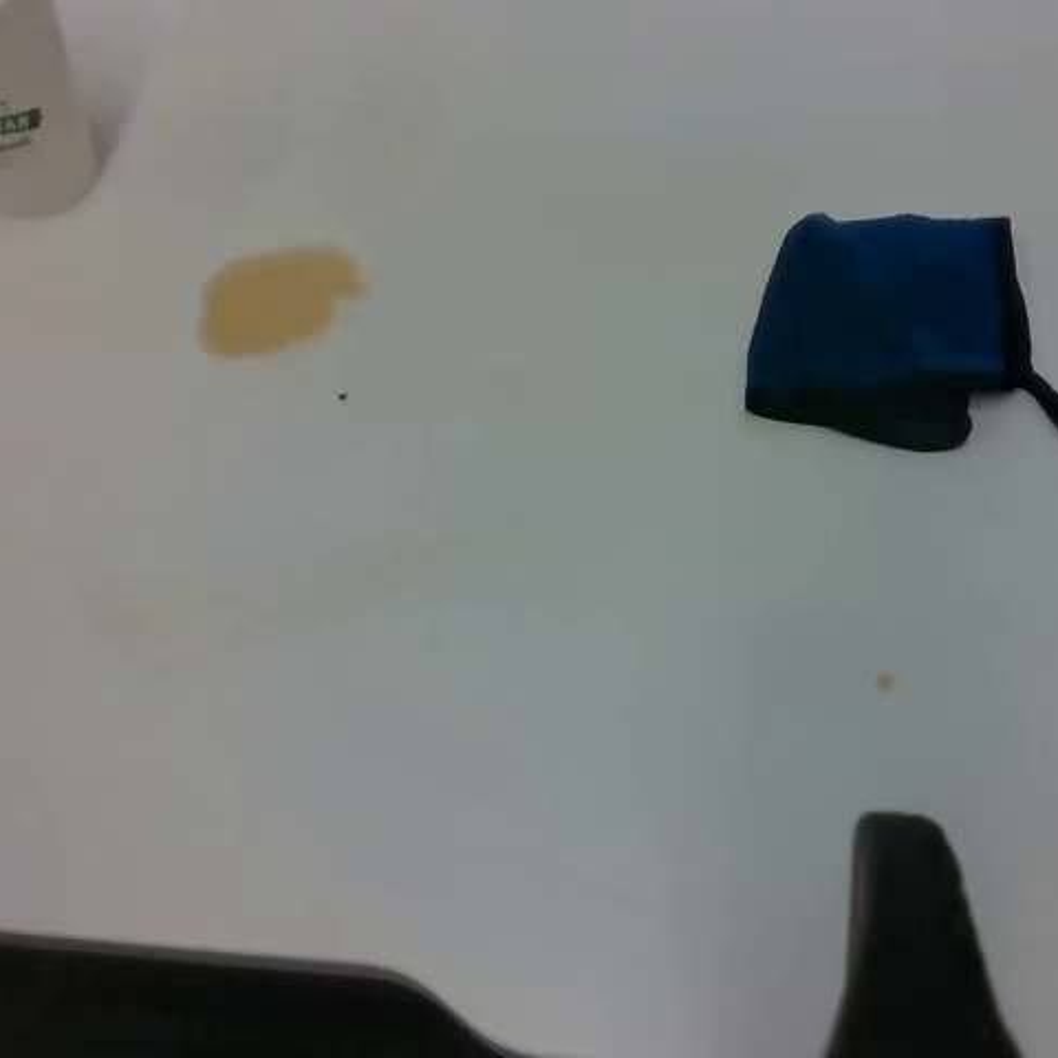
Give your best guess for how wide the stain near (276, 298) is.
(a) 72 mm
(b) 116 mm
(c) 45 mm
a
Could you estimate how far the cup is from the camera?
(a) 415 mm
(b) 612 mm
b
